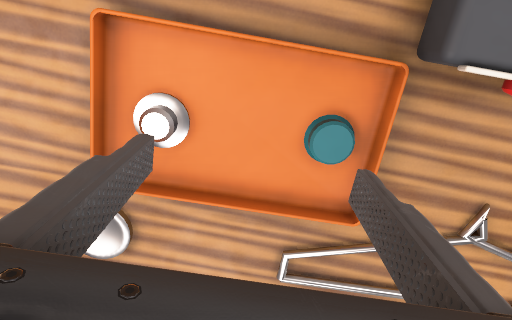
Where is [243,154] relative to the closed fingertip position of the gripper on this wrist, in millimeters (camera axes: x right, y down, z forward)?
(-13, -12, 155)

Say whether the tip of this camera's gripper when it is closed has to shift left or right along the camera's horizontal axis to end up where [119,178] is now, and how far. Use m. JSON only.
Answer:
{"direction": "left", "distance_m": 0.063}

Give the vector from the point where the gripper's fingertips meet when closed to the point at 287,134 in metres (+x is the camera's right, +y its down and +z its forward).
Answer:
(0.035, -0.034, 0.147)

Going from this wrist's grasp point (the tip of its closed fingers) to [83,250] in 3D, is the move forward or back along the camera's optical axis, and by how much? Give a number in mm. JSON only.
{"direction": "back", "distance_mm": 84}

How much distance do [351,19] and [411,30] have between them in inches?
2.42

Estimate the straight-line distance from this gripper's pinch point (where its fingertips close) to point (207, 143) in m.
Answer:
0.16

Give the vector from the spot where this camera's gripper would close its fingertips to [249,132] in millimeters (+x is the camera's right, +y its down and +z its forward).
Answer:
(-6, -36, 146)

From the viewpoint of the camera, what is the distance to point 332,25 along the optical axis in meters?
0.32

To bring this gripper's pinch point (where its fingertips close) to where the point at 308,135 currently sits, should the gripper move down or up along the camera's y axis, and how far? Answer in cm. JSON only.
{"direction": "up", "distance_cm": 3.3}

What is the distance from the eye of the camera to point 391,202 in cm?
16.3

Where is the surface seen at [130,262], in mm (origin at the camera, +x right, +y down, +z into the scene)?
(-161, 132, 417)

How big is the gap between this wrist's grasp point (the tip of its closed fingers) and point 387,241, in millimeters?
89

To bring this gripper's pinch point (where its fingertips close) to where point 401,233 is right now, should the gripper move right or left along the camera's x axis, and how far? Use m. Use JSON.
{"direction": "right", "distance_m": 0.064}

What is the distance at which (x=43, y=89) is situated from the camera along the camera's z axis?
0.34 metres

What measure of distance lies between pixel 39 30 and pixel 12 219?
30.3cm

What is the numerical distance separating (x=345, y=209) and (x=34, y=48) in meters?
0.38

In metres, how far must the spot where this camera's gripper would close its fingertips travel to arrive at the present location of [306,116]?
0.16

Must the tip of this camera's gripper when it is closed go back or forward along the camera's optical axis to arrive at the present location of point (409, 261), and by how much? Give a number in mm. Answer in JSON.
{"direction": "back", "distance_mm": 76}

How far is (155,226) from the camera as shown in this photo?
0.40 metres

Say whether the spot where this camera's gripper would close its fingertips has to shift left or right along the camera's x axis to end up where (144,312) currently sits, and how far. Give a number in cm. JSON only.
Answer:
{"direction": "left", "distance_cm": 2.1}
